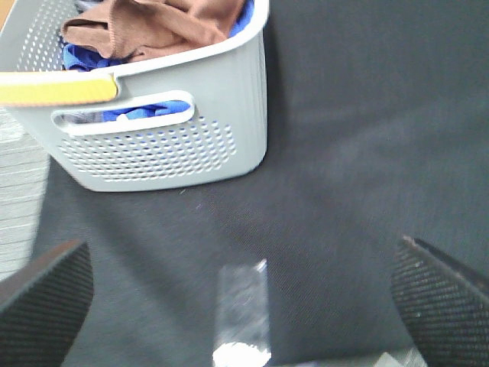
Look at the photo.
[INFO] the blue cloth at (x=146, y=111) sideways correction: 10.1 centimeters to the left
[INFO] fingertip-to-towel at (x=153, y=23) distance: 38.5 centimeters
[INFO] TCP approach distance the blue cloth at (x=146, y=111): 30.7 centimeters
